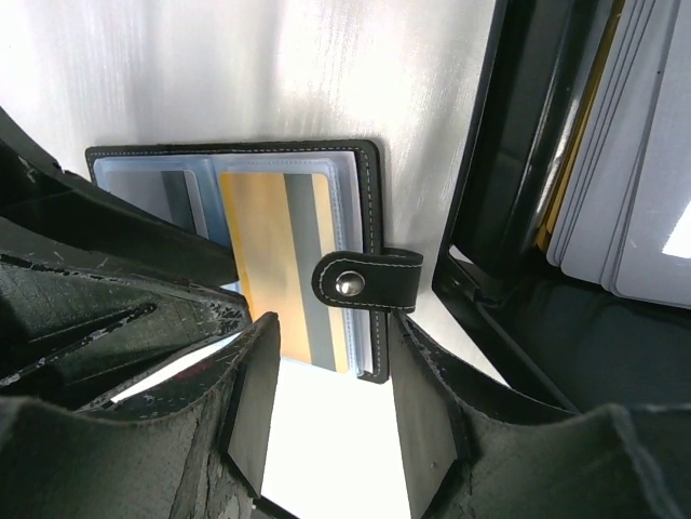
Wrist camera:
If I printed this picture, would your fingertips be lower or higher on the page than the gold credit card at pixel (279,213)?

The fingertips are lower in the picture.

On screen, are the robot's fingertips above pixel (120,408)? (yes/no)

Yes.

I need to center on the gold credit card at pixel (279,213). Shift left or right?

Left, no doubt.

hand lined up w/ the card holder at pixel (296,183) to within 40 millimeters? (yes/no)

Yes.

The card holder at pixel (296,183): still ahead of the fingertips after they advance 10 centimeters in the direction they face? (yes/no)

No.

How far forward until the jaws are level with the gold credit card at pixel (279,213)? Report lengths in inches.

Roughly 2 inches ahead of the tips.

